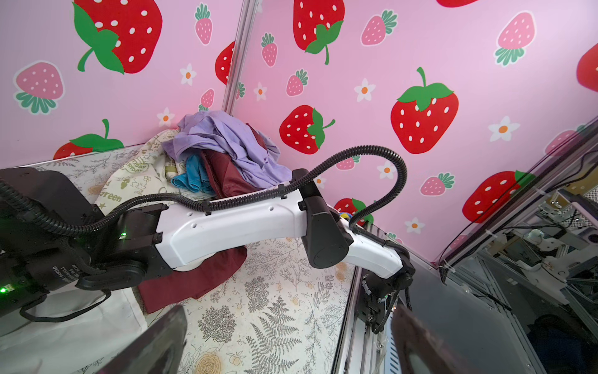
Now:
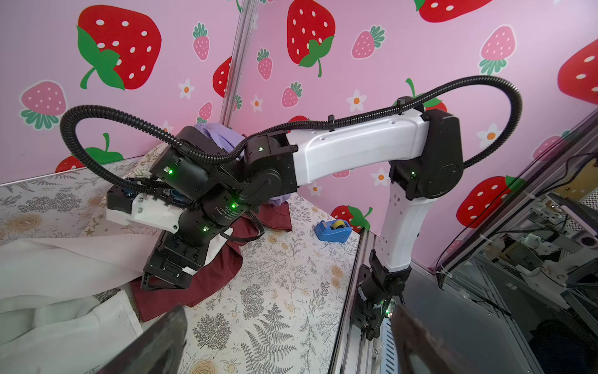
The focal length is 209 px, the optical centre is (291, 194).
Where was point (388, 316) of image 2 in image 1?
[392, 311]
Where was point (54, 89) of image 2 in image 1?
[50, 71]
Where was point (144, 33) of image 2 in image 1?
[144, 12]
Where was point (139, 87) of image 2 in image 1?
[139, 71]
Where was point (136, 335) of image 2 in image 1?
[140, 327]
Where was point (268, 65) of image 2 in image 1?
[273, 51]
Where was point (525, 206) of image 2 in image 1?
[534, 202]
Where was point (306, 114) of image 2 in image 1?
[312, 104]
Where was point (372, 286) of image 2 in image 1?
[376, 280]
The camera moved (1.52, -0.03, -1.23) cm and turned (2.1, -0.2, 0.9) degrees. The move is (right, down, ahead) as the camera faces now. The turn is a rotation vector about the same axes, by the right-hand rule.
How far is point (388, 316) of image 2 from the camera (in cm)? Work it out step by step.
In image 1: (392, 311)
Lens distortion: small, but non-square pixels can throw off triangulation
Depth by eye ≈ 51.9 cm
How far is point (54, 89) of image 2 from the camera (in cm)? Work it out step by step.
In image 1: (50, 71)
Lens distortion: small, but non-square pixels can throw off triangulation
Depth by eye ≈ 42.1 cm
